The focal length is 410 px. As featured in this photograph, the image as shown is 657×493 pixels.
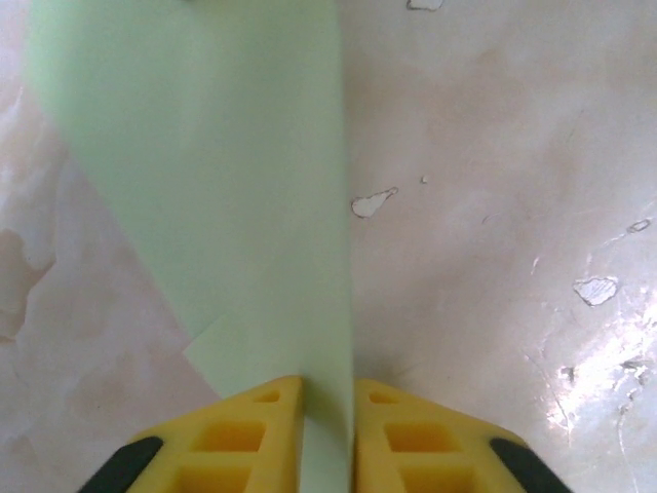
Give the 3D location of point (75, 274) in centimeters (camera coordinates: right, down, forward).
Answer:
(-8.0, 0.8, 13.0)

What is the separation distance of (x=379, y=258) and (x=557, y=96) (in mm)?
54

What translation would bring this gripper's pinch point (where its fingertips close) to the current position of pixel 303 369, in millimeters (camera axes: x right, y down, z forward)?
(-6, -3, 13)

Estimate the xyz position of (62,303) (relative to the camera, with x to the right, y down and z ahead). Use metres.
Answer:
(-0.086, 0.018, 0.132)

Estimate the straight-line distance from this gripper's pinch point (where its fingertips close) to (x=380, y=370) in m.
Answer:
0.02

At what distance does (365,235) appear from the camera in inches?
4.05

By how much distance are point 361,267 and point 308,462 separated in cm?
5.3

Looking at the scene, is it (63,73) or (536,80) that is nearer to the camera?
(536,80)

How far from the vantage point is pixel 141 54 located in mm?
116

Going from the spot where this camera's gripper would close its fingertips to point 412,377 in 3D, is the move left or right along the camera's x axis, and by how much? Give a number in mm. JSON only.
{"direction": "right", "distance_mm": 22}

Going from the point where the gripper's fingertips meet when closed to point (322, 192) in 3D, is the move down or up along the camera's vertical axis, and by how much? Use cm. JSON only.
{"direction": "up", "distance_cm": 4.9}

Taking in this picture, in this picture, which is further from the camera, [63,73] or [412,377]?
[63,73]

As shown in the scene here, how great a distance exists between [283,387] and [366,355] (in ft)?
0.09

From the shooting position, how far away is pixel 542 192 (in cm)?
9.1

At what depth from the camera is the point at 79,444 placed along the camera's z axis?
5.24 inches

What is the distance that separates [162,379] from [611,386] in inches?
4.66

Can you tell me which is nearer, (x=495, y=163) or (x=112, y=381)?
(x=495, y=163)

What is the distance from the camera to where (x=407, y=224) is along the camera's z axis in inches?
3.93

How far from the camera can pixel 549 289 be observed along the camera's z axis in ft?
0.30

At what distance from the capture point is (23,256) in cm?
13.5

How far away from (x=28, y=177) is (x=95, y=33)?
0.171ft

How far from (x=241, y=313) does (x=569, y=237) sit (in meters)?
0.08

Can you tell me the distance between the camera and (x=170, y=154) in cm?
11.6

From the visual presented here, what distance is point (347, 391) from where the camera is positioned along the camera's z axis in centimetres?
10.3

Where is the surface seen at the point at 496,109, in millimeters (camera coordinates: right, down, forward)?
(40, -32, 93)
